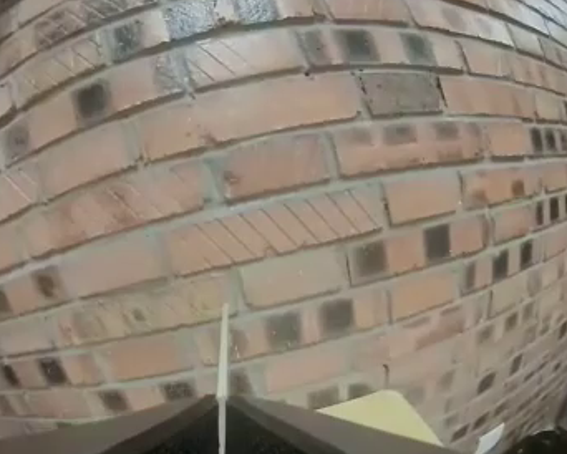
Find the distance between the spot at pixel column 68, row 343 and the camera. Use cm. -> Around 21.8 centimeters
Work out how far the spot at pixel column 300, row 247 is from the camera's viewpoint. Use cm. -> Around 27.3 centimeters
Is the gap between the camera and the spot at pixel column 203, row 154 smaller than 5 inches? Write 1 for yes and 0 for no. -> 0
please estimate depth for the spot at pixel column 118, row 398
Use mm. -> Around 237 millimeters
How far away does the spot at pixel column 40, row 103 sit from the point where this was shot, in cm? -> Around 19.4 centimeters
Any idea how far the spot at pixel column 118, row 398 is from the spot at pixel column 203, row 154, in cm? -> Around 33.1 centimeters
